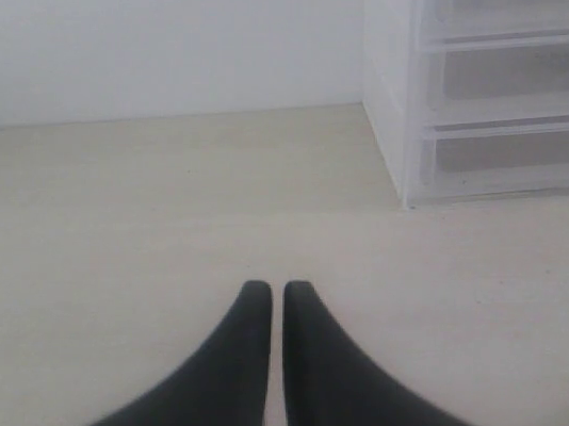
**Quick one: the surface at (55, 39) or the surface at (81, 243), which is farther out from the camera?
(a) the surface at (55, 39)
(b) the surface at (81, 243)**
(a) the surface at (55, 39)

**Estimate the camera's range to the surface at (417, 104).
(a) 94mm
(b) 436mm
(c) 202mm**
(b) 436mm

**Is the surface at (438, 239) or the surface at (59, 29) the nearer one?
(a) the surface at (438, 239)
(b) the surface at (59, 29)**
(a) the surface at (438, 239)

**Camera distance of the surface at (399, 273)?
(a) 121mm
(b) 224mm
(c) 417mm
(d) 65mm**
(c) 417mm

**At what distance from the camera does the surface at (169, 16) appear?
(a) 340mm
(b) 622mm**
(b) 622mm

